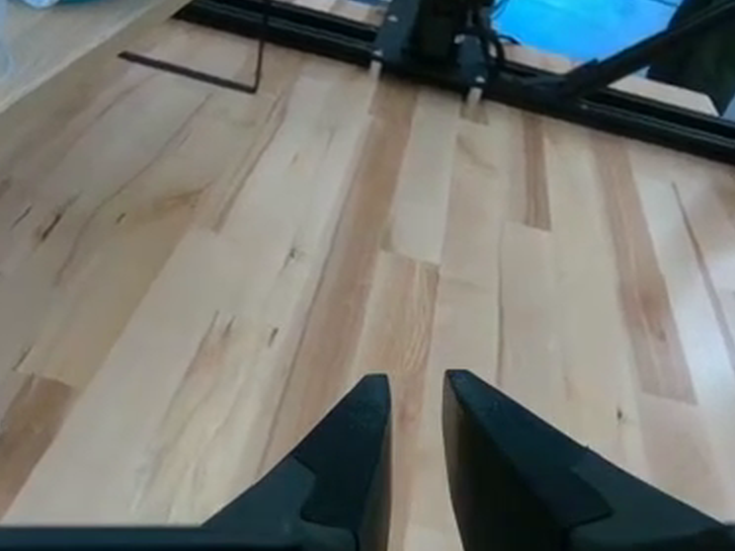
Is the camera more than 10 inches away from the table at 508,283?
yep
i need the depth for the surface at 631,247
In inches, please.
roughly 21.0 inches
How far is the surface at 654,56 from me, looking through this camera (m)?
roughly 0.634 meters
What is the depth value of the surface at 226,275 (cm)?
roughly 40.7 centimeters
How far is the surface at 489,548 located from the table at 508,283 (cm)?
roughly 39.3 centimeters
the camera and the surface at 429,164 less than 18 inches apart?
nope
